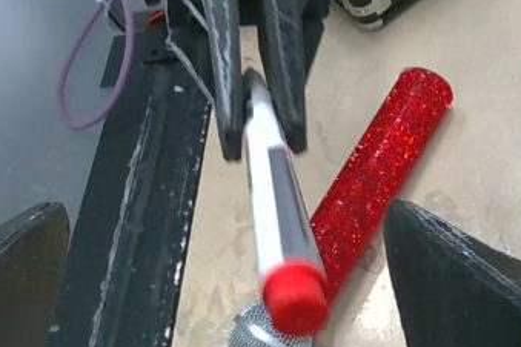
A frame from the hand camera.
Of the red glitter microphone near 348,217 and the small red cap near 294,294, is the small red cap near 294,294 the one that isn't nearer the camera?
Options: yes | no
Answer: no
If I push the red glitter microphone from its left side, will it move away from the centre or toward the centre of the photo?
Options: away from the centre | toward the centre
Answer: away from the centre
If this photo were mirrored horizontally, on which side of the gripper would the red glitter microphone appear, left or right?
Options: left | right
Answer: left
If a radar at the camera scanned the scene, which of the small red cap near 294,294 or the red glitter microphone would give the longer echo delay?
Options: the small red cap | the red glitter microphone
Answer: the red glitter microphone
